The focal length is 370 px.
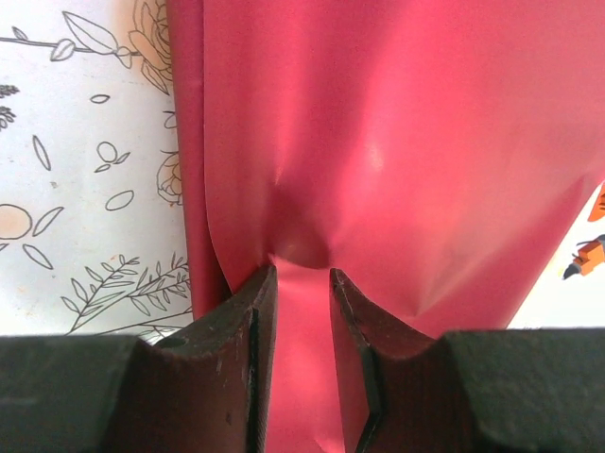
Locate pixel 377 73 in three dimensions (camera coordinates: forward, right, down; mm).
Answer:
(133, 28, -56)

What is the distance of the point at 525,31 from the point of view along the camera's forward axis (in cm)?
16.0

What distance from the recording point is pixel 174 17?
9.5 cm

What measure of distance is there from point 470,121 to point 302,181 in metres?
0.091

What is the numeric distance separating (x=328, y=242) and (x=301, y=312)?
0.118 feet

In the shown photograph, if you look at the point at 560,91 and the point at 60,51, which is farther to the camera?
the point at 560,91

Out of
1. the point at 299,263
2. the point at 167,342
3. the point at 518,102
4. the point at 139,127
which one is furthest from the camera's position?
the point at 518,102

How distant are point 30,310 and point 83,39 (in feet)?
0.233

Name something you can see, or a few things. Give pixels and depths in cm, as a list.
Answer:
- paper (406, 142): 15.6 cm

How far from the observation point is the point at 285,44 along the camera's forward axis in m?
0.114

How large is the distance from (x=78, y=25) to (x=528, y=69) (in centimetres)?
18.5

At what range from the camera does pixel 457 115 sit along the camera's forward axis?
0.165 m

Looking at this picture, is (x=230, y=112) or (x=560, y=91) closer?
(x=230, y=112)

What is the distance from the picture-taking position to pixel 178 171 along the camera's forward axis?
11.2cm

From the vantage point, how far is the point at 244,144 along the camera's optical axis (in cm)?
12.1

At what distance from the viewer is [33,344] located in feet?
0.110

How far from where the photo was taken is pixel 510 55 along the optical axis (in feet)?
0.538

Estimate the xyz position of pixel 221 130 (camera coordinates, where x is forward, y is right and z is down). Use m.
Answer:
(0.115, -0.024, -0.030)
